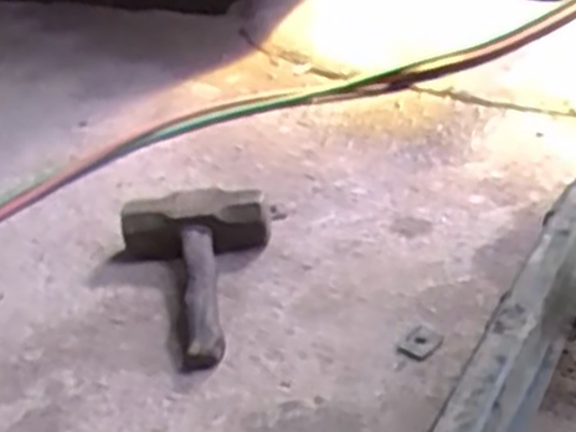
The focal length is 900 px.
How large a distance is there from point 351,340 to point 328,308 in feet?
0.203

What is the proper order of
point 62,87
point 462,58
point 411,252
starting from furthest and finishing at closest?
point 62,87 > point 462,58 > point 411,252

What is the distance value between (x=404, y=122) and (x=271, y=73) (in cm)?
29.2

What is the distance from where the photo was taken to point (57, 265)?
1024mm

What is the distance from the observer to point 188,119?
1346 mm

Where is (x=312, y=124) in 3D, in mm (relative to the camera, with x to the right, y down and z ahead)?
(34, -127, 1247)

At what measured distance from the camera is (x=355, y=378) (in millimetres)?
798

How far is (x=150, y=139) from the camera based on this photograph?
1282mm

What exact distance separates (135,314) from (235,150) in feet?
1.162

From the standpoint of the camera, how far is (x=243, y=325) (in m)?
0.874

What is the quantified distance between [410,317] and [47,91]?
86.9 centimetres

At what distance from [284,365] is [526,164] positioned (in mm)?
438

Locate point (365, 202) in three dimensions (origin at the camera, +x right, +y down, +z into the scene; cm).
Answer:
(9.1, -1.5, 105.4)

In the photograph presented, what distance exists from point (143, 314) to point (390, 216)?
0.298 meters

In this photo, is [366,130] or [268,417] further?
[366,130]

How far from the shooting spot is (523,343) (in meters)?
0.671

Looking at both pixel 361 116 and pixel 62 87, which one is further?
pixel 62 87

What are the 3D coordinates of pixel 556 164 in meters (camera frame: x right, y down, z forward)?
(0.321, -0.062, 1.063)

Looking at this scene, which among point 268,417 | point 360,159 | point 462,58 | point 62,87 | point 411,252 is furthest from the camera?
point 62,87

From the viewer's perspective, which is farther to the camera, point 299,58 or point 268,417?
point 299,58

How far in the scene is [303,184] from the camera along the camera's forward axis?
110.8 centimetres

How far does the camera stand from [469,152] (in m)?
1.113

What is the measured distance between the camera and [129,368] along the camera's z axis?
85.2 centimetres
